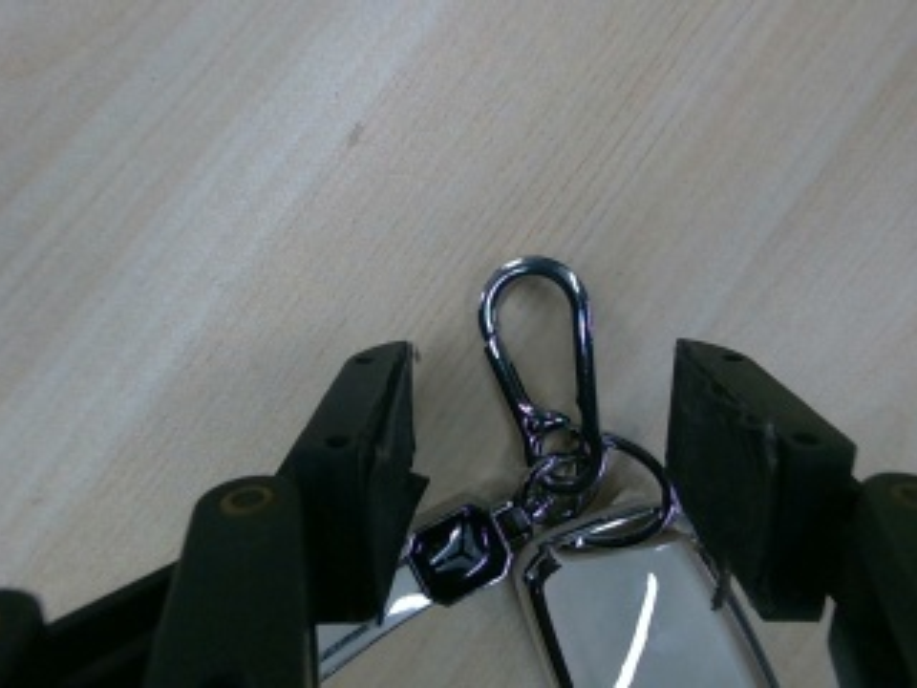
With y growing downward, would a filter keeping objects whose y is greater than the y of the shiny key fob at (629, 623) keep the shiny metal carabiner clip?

no

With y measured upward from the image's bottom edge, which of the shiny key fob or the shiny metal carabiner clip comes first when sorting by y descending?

the shiny metal carabiner clip

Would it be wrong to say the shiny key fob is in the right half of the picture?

no

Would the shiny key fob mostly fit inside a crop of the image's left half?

no

